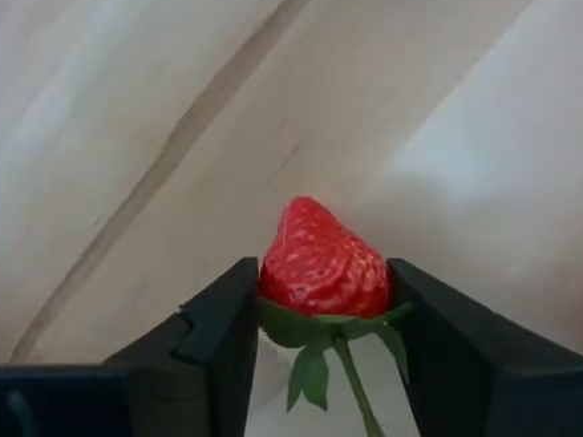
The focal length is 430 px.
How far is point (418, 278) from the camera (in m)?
0.092
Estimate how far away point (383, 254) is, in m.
0.121
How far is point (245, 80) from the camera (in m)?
0.119
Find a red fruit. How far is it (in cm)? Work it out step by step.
Position in the image: (323, 275)
Edge pixels: (274, 242), (390, 291)
Apparent size = √((390 − 274)² + (291 − 242)²) = 126 px
Actual size ≈ 2.9 cm
Distance = focal length × actual size / apparent size = 430 × 2.9 / 126 = 9.9 cm
